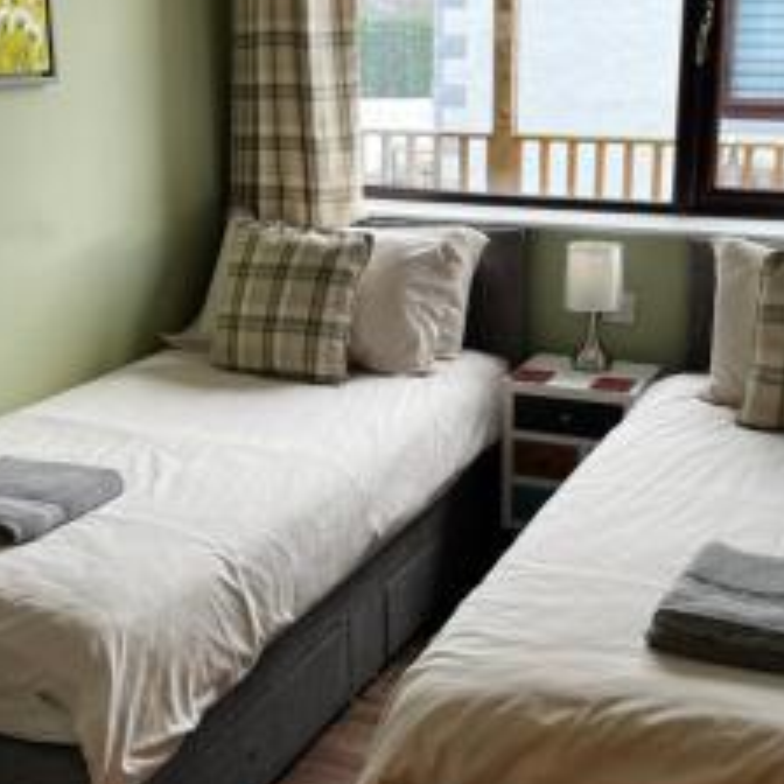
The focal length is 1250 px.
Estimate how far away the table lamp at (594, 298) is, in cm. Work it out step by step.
Opposite edges: (593, 239), (593, 372)
Actual size ≈ 37.6 cm
Size in the image = 372 - 239 = 133 px
Distance from the camera = focal length × actual size / size in the image = 1250 × 37.6 / 133 = 353.4 cm
